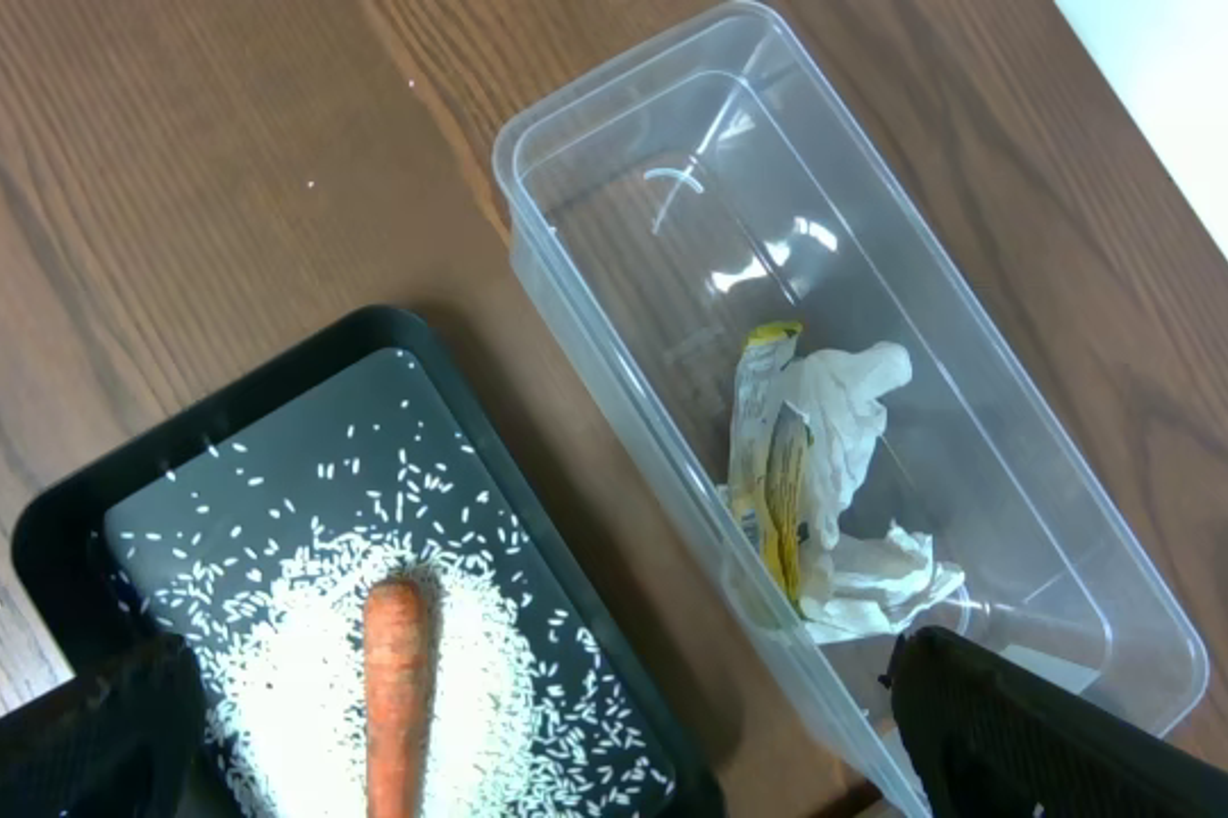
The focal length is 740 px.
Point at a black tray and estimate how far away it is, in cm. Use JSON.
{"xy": [69, 560], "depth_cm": 31.4}
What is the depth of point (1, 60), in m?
0.346
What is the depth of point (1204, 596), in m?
0.388
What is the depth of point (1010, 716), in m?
0.069
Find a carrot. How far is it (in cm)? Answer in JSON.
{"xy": [396, 628], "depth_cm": 31.1}
